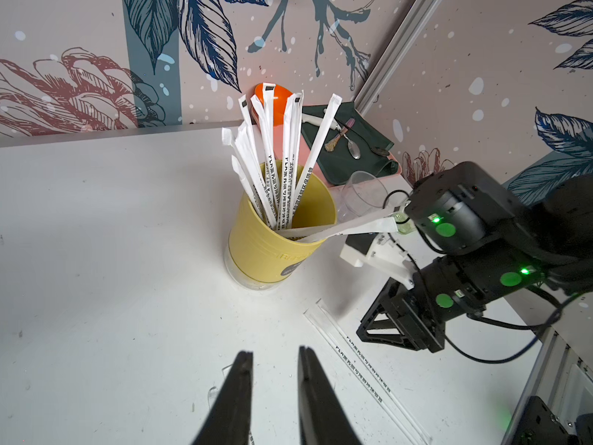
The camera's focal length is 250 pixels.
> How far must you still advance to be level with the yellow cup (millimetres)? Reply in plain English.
181mm along the approach axis.
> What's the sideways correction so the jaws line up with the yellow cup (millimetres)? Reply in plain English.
It's 14mm left.
